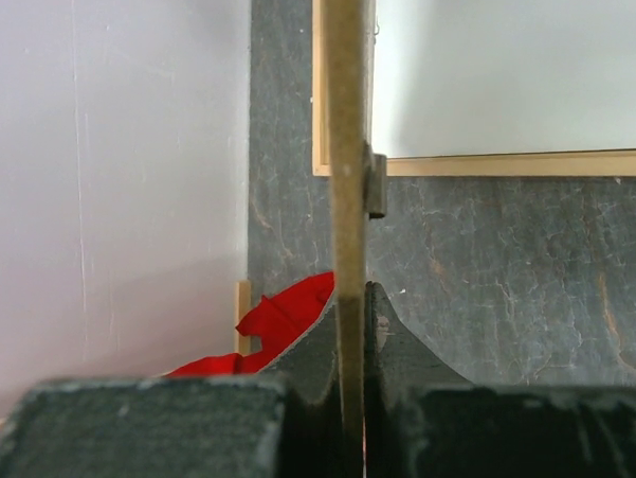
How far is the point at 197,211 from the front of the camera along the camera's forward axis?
28.88 inches

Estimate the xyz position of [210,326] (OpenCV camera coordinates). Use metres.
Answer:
(-0.174, 0.144, 0.772)

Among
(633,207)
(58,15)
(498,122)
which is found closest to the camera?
(633,207)

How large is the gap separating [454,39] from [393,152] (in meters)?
0.136

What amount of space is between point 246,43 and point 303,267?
1.203 feet

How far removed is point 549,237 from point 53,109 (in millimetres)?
597

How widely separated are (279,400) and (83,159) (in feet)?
2.205

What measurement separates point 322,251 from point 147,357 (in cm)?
31.5

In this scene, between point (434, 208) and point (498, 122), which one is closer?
point (498, 122)

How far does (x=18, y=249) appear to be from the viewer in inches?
23.47

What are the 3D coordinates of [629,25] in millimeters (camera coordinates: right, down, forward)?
(248, -170, 337)

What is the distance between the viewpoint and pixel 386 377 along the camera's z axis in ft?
0.248

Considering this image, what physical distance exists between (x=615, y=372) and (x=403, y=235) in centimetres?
25.1

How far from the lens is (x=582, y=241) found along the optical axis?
0.377m

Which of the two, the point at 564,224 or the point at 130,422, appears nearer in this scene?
the point at 130,422

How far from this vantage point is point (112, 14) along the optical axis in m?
0.625

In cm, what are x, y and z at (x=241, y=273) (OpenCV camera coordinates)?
(-12.6, 5.9, 79.4)

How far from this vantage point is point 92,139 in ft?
2.069

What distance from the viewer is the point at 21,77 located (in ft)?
1.889

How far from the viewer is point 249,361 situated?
2.354 feet

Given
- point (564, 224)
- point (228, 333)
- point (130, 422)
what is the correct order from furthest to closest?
point (228, 333), point (564, 224), point (130, 422)

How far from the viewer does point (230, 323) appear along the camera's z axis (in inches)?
31.25

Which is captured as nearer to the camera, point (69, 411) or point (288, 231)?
point (69, 411)
